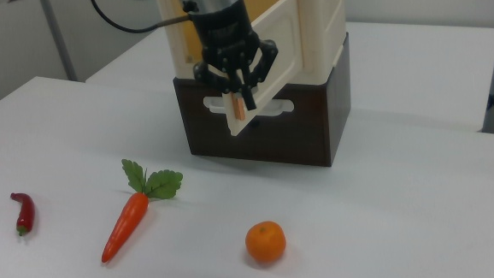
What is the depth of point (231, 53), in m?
0.725
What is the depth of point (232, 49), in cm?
72.2
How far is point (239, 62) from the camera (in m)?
0.735
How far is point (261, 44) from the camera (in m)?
0.733
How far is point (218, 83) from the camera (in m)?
0.748
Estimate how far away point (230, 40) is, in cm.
68.5
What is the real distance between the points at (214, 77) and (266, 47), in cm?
8.6
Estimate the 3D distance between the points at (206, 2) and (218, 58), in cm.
10.0
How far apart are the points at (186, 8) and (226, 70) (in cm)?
11.7
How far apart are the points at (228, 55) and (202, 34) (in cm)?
5.4
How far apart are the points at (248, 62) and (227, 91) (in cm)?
5.6
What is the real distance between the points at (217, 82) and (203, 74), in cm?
2.4
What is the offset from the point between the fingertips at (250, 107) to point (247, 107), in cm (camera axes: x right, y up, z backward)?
-0.5, -0.1, 1.4
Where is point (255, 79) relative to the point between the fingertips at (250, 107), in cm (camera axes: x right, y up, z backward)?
0.7, 4.0, 3.6
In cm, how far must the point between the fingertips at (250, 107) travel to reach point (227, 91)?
5.6
